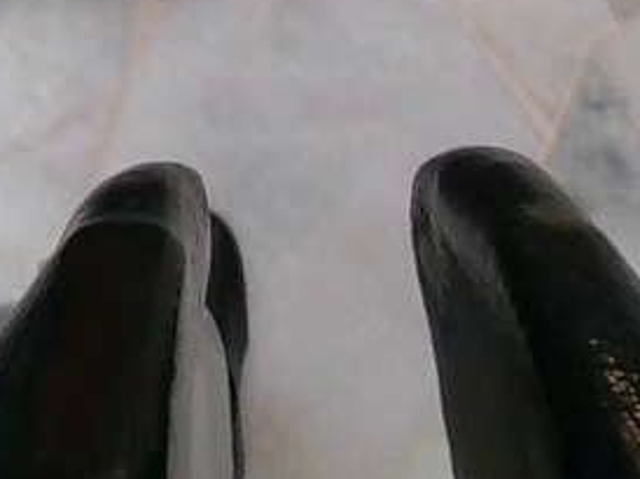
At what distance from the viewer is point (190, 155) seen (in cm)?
63.1

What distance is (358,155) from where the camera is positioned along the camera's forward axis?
0.65m

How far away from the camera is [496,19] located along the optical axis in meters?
0.66

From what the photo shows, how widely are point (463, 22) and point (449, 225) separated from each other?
0.59 meters

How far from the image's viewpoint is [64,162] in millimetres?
623

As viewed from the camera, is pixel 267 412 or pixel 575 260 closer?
pixel 575 260

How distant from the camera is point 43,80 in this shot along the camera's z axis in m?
0.62

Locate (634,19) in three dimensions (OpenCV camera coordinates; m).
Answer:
(0.220, -0.155, 0.669)

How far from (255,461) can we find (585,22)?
0.38 meters

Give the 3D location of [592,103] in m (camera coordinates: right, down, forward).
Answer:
(0.187, -0.095, 0.665)

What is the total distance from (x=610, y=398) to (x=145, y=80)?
1.935 feet

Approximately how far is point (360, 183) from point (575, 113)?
15.8 cm

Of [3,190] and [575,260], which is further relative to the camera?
[3,190]

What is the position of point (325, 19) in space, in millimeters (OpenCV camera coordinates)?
(4, -151, 640)

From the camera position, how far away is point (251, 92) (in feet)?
2.08

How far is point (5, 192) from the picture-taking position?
61.9 cm

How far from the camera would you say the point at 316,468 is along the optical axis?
2.137 feet

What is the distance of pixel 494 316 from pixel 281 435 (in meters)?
0.58

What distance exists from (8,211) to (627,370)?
0.60 metres

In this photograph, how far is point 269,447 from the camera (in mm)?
647
